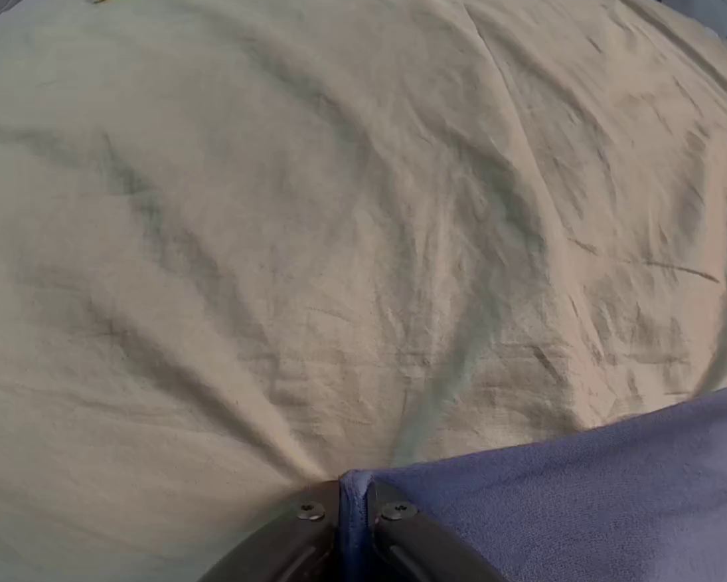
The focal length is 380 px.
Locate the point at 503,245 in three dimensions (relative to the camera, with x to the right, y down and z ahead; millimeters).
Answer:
(51, -17, 132)

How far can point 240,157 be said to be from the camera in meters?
0.142

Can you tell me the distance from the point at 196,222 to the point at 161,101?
0.307 feet

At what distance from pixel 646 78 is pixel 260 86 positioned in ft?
0.966

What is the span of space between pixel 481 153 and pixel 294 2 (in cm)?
20.1

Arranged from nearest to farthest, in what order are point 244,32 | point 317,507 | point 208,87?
point 317,507
point 208,87
point 244,32

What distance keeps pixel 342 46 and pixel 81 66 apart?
0.634 ft

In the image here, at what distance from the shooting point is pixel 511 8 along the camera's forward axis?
0.250 metres

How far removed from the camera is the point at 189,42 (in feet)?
0.643

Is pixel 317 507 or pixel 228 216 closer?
pixel 317 507

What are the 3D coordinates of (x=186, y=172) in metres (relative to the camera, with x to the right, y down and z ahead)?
(-0.070, -0.049, 0.137)

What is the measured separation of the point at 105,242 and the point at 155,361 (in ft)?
0.185

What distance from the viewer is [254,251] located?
0.121 meters

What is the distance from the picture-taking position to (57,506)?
8.1 centimetres

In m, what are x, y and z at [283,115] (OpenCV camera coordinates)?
(-0.035, -0.078, 0.155)

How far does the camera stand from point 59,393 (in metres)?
0.096

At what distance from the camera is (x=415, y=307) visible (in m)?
0.121

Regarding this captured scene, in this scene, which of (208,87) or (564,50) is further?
(564,50)

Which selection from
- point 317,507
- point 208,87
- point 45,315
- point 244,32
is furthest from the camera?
point 244,32

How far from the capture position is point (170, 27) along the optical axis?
0.696 feet

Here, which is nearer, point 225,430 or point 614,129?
point 225,430

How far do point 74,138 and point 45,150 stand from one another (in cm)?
2.1

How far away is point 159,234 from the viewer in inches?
4.86
